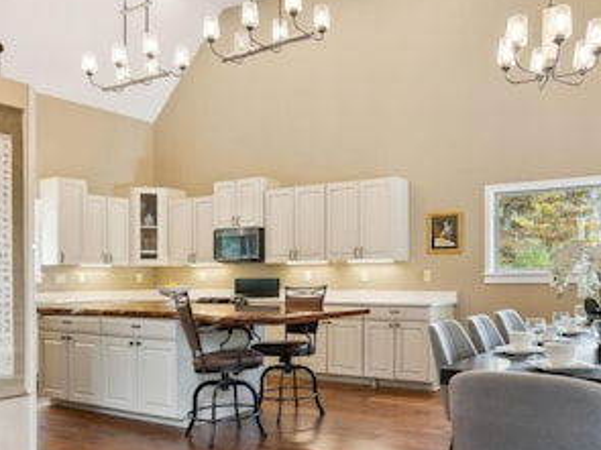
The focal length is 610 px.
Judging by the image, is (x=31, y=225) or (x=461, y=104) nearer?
(x=31, y=225)

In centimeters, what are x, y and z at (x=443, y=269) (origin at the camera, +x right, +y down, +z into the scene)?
(158, 50, 649)

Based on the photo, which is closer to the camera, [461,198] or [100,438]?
[100,438]

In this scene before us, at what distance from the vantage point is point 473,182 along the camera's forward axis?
6.35 meters

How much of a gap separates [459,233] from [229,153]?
141 inches

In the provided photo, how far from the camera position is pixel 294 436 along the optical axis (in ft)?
14.3

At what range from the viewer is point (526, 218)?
19.6 feet

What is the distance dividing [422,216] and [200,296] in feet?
11.4

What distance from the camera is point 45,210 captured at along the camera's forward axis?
7982mm

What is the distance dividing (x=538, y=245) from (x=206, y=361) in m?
3.47

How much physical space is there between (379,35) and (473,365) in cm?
523

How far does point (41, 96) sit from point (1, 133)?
481 centimetres

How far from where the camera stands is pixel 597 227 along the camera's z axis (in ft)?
18.2

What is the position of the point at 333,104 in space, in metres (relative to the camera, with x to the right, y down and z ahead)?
(0.43, -1.42, 7.55)

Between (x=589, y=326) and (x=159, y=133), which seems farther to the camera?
(x=159, y=133)

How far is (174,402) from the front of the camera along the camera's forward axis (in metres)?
4.71

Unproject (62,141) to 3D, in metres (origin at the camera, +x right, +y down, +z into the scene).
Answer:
(-2.96, -1.01, 8.32)

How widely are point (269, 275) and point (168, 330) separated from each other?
129 inches

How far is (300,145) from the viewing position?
7829 millimetres

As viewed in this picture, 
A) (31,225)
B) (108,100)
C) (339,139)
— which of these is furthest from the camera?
(108,100)

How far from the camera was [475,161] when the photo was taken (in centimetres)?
635

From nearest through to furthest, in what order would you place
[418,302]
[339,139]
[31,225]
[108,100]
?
[31,225] → [418,302] → [339,139] → [108,100]

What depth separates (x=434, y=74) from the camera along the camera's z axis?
6.73 meters
